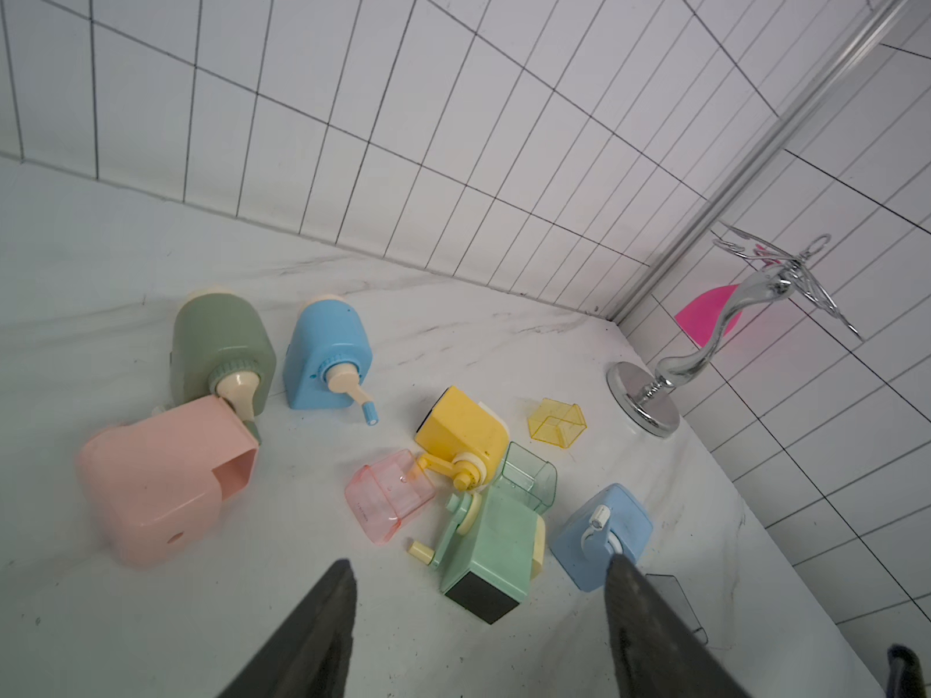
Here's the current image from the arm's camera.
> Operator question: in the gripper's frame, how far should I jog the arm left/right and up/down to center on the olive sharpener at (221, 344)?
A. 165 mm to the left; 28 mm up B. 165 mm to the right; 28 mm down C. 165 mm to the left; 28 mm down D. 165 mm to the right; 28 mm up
C
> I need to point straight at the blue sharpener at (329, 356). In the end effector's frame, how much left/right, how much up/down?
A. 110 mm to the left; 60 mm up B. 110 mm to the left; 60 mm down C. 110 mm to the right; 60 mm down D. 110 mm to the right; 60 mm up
B
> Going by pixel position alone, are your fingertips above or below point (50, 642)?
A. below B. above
B
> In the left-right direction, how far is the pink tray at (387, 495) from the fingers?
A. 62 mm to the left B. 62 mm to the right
A
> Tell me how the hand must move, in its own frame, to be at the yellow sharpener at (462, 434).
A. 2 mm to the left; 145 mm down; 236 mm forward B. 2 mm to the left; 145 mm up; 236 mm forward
A
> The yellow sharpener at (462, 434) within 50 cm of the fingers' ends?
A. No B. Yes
B
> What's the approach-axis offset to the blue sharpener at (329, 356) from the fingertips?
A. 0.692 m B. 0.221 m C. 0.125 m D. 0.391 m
B
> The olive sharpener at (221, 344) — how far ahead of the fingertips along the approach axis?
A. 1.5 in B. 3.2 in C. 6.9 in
C
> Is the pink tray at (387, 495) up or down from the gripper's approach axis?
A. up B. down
B
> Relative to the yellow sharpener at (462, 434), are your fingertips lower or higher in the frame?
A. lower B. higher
A
